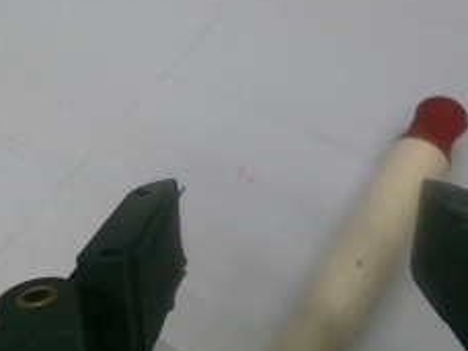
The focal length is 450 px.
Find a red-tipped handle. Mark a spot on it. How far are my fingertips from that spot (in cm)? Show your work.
Where the fingertips would meet: pixel (297, 224), depth ≈ 11.2 cm
Red-tipped handle: pixel (440, 124), depth ≈ 17.9 cm
Forward = object depth - fingertip depth = 17.9 - 11.2 = 6.7 cm
Right of the fingertips ≈ 6.3 cm
Down from the fingertips ≈ -3.7 cm
Total distance = sqrt(forward^2 + right^2 + down^2) = sqrt(6.7^2 + 6.3^2 + (-3.7)^2) = 9.9 cm
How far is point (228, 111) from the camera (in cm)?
20.2
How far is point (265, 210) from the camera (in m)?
0.175
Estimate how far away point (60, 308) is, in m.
0.064
